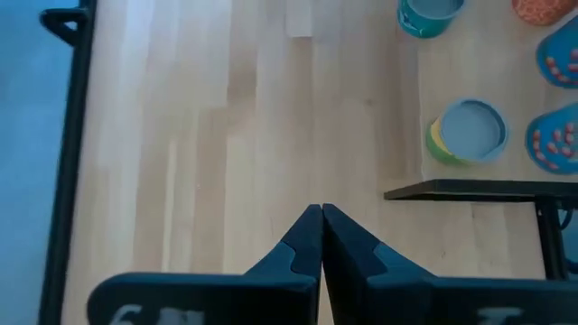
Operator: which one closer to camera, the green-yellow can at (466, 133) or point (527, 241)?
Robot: I'd say the green-yellow can at (466, 133).
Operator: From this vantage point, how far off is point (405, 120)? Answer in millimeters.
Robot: Close to 471 millimeters.
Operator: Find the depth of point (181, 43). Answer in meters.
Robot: It's 0.512 meters away.
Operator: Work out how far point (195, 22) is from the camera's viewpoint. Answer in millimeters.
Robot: Approximately 518 millimeters.
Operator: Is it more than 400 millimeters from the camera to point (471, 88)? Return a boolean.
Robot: False
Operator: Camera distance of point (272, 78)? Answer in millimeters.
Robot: Estimated at 493 millimeters.
